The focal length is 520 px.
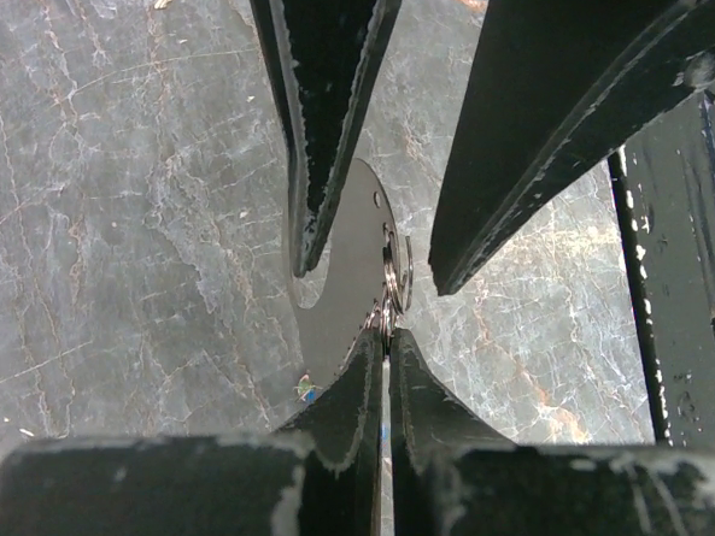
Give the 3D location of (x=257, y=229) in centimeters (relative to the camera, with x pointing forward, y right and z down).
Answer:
(30.8, -5.7, -2.2)

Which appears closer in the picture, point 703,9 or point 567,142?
point 703,9

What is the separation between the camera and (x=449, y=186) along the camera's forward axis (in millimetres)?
128

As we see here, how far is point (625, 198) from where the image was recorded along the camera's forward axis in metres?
0.311

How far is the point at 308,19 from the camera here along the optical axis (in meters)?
0.073

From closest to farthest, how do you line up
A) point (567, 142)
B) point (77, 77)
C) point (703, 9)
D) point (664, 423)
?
point (703, 9) → point (567, 142) → point (664, 423) → point (77, 77)

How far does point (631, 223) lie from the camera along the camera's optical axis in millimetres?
307

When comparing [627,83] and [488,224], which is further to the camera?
[488,224]

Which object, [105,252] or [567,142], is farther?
[105,252]

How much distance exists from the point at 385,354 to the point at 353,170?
199mm

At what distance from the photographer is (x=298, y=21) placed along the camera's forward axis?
7.3cm

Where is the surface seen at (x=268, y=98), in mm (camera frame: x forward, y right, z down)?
(323, -54, -103)

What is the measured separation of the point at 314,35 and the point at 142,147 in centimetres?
27.5

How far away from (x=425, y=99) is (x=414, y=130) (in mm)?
22

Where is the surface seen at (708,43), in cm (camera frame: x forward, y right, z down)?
(6.9, 4.9, -3.1)

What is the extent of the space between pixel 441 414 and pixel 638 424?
0.257 metres

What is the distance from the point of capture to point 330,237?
1.011 feet

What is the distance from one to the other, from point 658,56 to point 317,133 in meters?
0.052

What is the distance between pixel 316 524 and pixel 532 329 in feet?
0.908

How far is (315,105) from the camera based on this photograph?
83 mm

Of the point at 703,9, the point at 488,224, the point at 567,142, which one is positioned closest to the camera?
the point at 703,9

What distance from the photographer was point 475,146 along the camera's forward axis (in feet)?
0.377

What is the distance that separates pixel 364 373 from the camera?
10.9 centimetres
